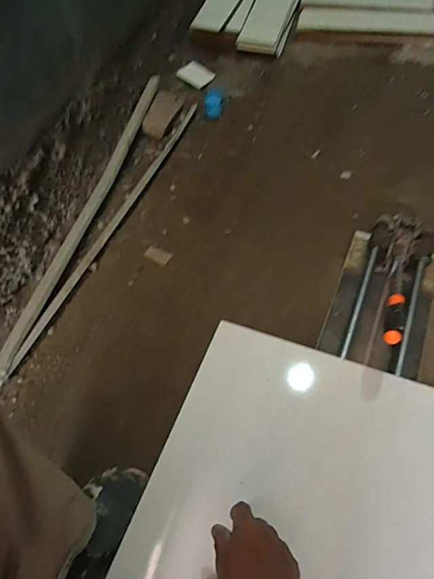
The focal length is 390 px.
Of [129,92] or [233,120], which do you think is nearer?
[129,92]

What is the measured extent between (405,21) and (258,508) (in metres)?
1.93

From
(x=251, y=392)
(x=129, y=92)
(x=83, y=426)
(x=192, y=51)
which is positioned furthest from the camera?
(x=192, y=51)

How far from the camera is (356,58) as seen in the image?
60.65 inches

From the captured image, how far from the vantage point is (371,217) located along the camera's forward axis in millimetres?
1052

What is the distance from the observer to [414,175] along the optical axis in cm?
113.2

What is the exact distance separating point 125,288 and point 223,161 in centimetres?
54.8

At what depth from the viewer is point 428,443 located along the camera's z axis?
0.61m

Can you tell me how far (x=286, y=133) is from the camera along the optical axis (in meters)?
1.32

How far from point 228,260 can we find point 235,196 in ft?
0.80

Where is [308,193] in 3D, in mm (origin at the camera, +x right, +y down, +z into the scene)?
(263, -275, 1130)

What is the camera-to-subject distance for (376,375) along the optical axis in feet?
2.26

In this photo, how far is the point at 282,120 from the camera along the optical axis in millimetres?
1355

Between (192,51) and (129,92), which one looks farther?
(192,51)

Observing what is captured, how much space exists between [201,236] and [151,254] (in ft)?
0.47

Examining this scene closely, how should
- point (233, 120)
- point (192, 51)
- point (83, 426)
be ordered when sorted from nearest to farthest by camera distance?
point (83, 426)
point (233, 120)
point (192, 51)

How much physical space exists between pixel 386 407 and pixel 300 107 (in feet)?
3.66

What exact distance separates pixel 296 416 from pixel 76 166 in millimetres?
847

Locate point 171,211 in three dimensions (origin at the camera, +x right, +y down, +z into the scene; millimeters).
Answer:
(-131, -222, 1126)

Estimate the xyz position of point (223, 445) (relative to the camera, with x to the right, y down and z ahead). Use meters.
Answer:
(0.010, 0.251, 0.636)

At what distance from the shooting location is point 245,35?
1.54 meters

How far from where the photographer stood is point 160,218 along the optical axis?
111.0cm
